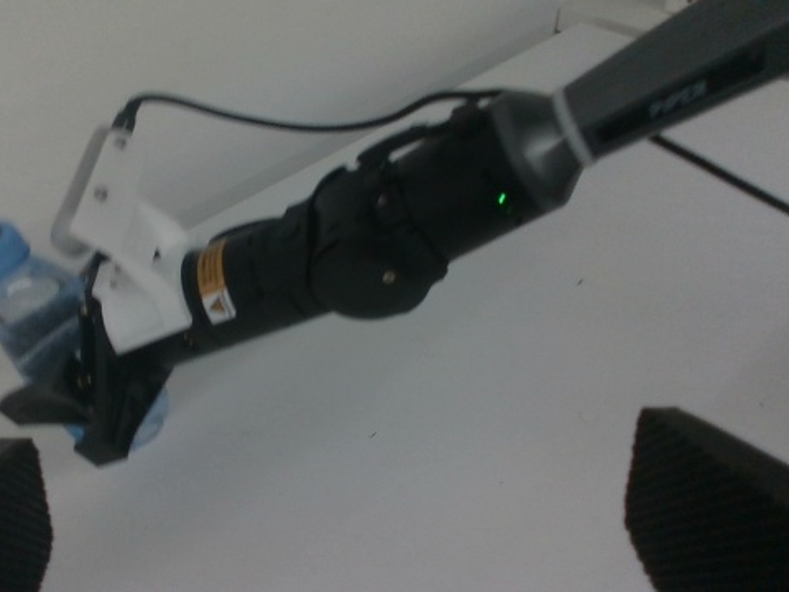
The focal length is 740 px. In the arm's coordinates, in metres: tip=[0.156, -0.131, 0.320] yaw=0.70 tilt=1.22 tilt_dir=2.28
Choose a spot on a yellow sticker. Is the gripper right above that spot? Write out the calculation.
Yellow sticker: pixel (211, 282)
Spot straight below the gripper: below the image
Gap right in the image ≈ -0.056 m
Gap up in the image ≈ 0.220 m
Image right, in the arm's axes = (cos(yaw), sin(yaw)) = (cos(0.70), sin(0.70)) = (0.765, 0.644)
Image up, in the arm's axes = (-sin(yaw), cos(yaw)) = (-0.644, 0.765)
Move = gap right · image right + gap up · image up = -0.056 · (0.765, 0.644) + 0.220 · (-0.644, 0.765) = (-0.185, 0.132) m
Target = tip + move = (0.156, -0.131) + (-0.185, 0.132) = (-0.029, 0.001) m
Distance to move = √((-0.185)² + 0.132²) = 0.227 m
Lined up (within 0.02 m)? 0.227 ≥ 0.02, so no
